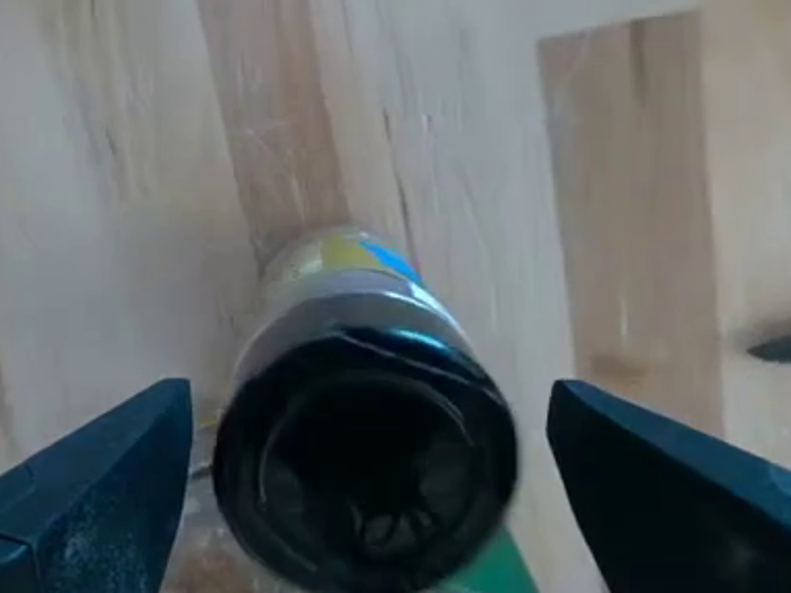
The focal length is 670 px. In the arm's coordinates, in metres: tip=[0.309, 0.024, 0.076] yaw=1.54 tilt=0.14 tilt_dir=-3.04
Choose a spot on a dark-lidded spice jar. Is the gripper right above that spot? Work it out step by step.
Dark-lidded spice jar: at (362, 459)
Going straight down, the gripper lands at: (376, 405)
Offset right in the image ≈ -0.003 m
Offset up in the image ≈ 0.001 m
Image right, in the arm's axes = (cos(yaw), sin(yaw)) = (cos(1.54), sin(1.54)) = (0.031, 1.000)
Image up, in the arm's axes = (-sin(yaw), cos(yaw)) = (-1.000, 0.031)
Move = offset right * image right + offset up * image up = -0.003 * (0.031, 1.000) + 0.001 * (-1.000, 0.031) = (-0.001, -0.003) m
Goal = tip + move = (0.309, 0.024) + (-0.001, -0.003) = (0.308, 0.021) m
Distance to move = sqrt((-0.001)^2 + (-0.003)^2) = 0.003 m
Lined up (within 0.02 m)? 0.003 < 0.02, so yes
